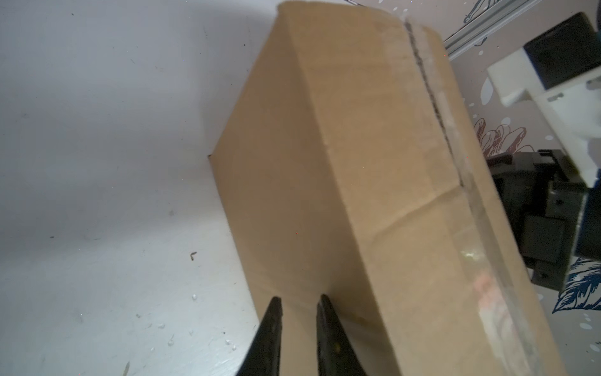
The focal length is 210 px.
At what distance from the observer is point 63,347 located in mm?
142

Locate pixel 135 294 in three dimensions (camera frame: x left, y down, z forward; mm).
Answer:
(127, 76, 164)

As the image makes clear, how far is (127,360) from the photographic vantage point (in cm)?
15.6

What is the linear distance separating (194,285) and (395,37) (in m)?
0.215

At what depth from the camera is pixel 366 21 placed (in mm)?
88

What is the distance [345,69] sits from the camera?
0.078 metres

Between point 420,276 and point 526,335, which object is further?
point 526,335

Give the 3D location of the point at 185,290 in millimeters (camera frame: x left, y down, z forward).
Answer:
(96, 80, 181)

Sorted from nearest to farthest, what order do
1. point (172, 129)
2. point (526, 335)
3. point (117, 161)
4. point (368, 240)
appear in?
point (368, 240) < point (526, 335) < point (117, 161) < point (172, 129)

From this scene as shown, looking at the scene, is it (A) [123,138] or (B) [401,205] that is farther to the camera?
(A) [123,138]

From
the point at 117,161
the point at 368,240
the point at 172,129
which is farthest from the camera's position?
the point at 172,129

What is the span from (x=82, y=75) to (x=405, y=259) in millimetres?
261

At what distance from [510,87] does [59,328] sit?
0.330 m

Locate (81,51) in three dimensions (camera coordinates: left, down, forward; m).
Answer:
(0.184, -0.107, 0.174)

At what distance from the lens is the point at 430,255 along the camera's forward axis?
3.32 inches

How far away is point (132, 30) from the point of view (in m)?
0.197

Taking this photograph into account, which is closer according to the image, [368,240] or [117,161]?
[368,240]

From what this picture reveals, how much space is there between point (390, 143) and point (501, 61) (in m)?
0.127

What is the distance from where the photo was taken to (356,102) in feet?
0.256

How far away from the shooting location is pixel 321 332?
0.077m

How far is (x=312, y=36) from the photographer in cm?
7.4

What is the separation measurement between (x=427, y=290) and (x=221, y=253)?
17.1 centimetres

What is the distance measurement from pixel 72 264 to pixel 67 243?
1.4 centimetres
